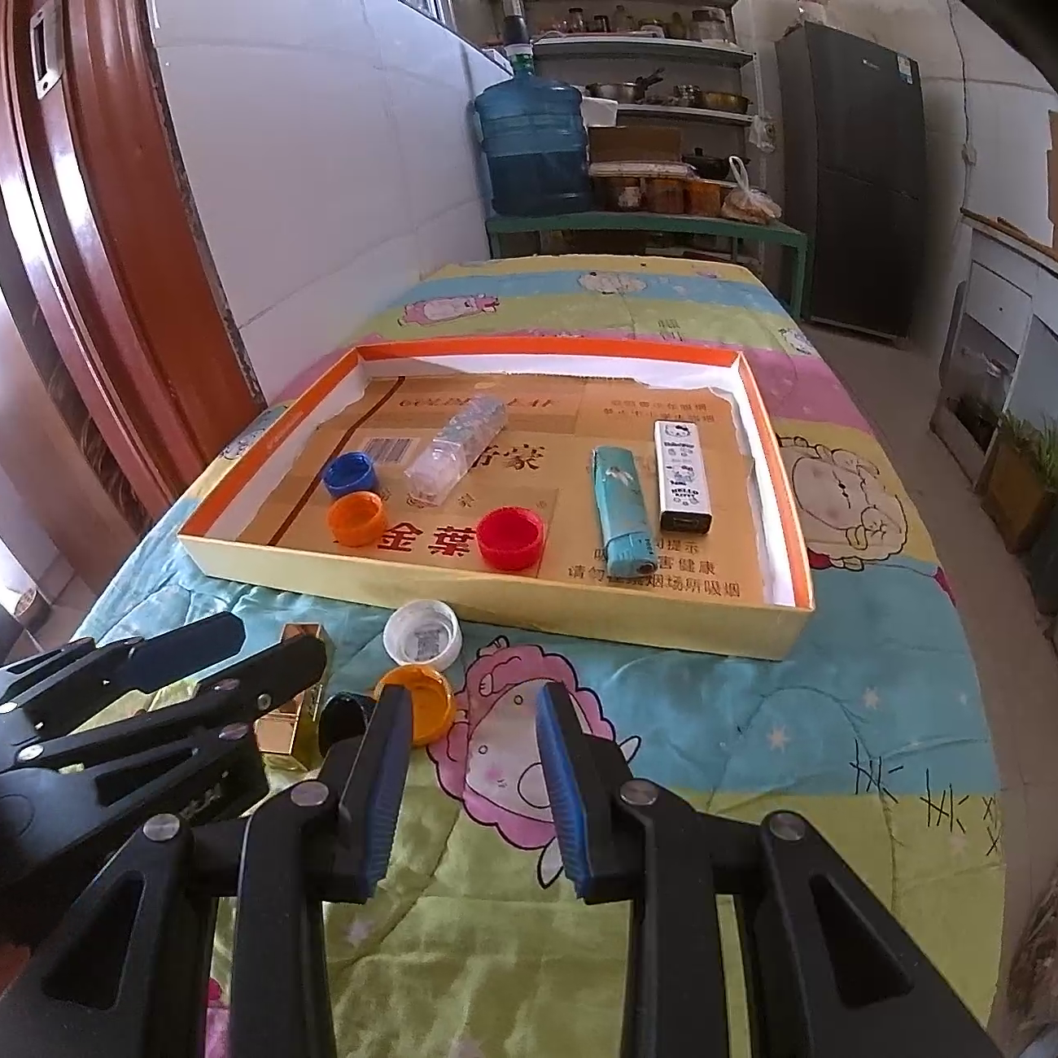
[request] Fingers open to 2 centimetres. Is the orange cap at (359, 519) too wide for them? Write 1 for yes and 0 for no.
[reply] 1
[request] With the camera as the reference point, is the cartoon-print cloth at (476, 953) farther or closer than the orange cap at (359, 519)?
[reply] closer
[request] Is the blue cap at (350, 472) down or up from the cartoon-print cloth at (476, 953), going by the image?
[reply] up
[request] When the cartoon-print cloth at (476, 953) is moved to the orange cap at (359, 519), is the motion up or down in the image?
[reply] up
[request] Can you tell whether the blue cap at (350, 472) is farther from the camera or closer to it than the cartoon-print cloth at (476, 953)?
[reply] farther
